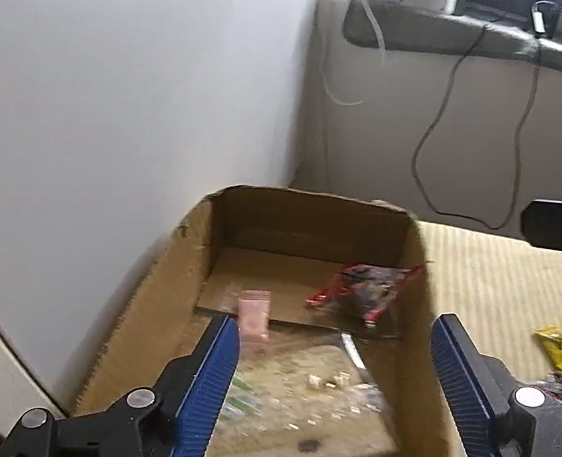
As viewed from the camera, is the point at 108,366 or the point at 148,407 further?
the point at 108,366

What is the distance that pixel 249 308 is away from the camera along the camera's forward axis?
27.5cm

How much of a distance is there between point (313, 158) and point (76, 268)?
554 mm

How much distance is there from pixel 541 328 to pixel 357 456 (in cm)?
20.9

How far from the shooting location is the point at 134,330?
210 millimetres

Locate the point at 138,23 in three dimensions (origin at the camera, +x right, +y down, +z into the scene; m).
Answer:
(-0.091, -0.123, 0.204)

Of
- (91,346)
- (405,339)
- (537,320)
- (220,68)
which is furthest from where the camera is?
(220,68)

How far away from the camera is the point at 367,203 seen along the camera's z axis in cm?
29.6

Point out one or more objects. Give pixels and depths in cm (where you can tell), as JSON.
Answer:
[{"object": "white wall panel", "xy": [89, 53], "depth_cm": 17.4}, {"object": "wrapped bread pack", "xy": [305, 408], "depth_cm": 18.6}, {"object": "yellow packet", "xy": [554, 344], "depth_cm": 24.5}, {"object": "cardboard box", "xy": [419, 280], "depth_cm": 24.3}, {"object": "window ledge", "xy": [501, 38]}, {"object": "pink sachet", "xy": [254, 316], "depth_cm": 27.1}]

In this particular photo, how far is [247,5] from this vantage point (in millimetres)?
339

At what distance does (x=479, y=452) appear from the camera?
0.063 m

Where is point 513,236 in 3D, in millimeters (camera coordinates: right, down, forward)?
(460, 18, 676)

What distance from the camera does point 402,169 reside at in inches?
25.66

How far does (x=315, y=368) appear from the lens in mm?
205

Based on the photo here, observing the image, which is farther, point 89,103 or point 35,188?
point 89,103

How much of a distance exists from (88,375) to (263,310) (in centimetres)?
13.4

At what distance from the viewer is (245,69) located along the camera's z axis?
1.260ft

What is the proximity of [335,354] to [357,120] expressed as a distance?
0.503 metres
